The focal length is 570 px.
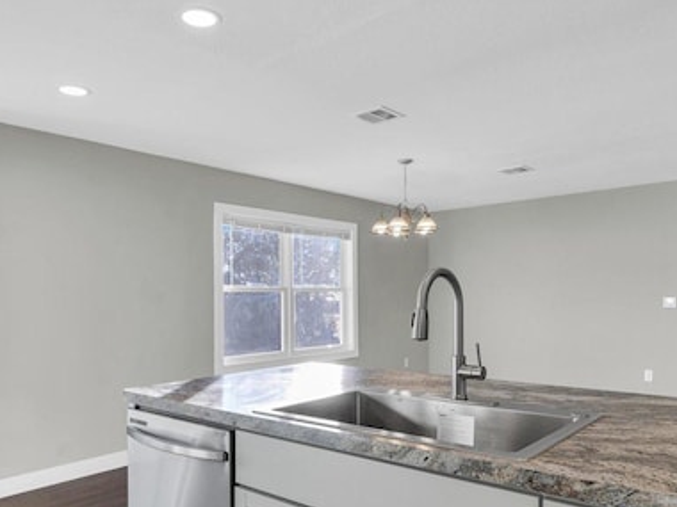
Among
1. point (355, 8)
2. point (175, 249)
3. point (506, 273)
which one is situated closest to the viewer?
point (355, 8)

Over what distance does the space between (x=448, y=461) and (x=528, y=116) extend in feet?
9.50

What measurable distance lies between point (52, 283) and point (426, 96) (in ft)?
9.12

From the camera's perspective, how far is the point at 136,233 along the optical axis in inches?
176

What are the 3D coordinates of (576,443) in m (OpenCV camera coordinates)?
(0.57, 0.45, 1.33)

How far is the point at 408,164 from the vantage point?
4.92 meters

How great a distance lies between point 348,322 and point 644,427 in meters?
5.09

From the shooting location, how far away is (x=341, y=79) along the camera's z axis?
302 cm

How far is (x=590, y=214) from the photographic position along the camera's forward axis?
6.28 m

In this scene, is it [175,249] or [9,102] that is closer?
[9,102]

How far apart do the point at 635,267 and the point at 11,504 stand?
5.84m

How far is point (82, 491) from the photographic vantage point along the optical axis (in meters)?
3.66

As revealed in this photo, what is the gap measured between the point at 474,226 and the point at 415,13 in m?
5.14

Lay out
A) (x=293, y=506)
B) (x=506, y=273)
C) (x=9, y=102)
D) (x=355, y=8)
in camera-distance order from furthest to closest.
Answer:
(x=506, y=273) > (x=9, y=102) > (x=355, y=8) > (x=293, y=506)

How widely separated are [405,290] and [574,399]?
5440 mm

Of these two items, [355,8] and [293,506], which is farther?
[355,8]

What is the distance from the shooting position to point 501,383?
2.25 metres

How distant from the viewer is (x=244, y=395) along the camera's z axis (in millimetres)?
1990

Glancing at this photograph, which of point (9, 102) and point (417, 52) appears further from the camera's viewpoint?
point (9, 102)

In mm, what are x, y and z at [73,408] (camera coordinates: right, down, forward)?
(-1867, 1099, 3982)

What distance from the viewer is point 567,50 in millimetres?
2686

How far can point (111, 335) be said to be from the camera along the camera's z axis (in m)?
4.24

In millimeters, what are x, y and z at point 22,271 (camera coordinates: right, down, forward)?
(-2098, 125, 3804)
